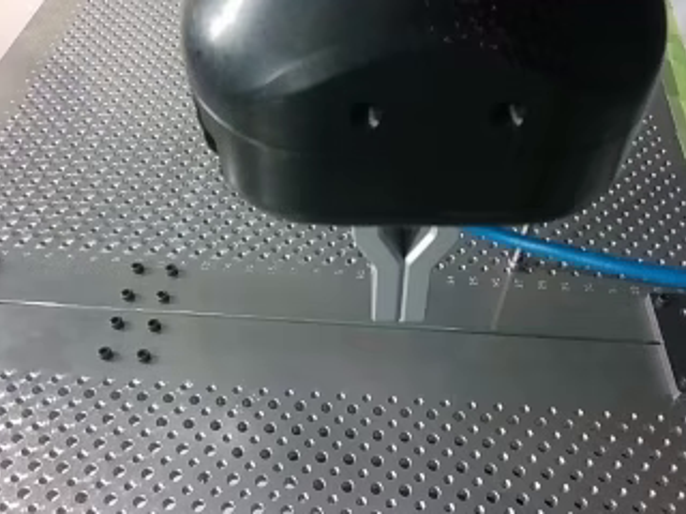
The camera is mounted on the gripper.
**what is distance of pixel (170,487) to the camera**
~45 cm.

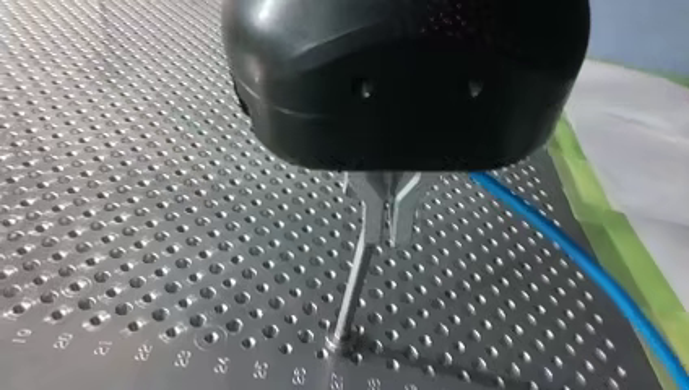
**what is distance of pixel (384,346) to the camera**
~28 cm.

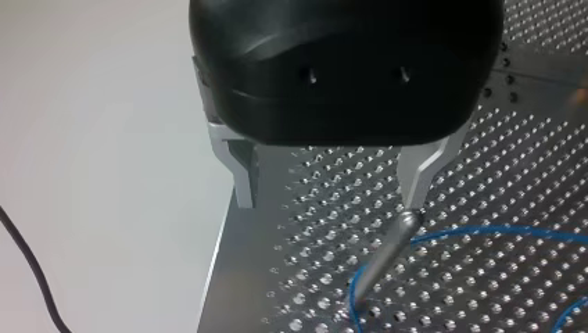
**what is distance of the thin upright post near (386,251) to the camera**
~23 cm.

